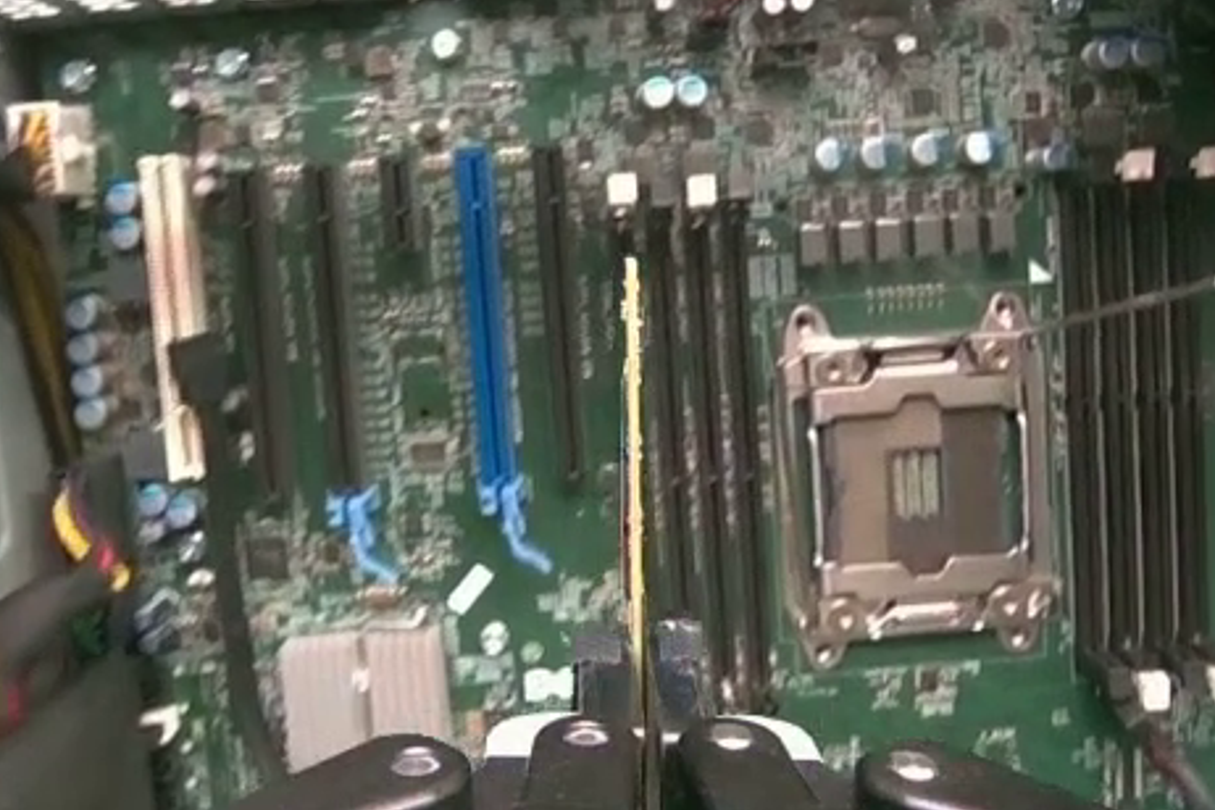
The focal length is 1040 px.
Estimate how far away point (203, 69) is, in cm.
28.2
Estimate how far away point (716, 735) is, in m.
0.112
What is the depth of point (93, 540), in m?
0.251
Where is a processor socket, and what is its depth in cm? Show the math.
Position in the image: (913, 440)
Edges: (906, 339), (925, 635)
Size in the image = √((925 - 906)² + (635 - 339)²) = 297 px
Real size ≈ 8.4 cm
Depth = focal length · real size / size in the image = 1040 · 8.4 / 297 = 29.4 cm
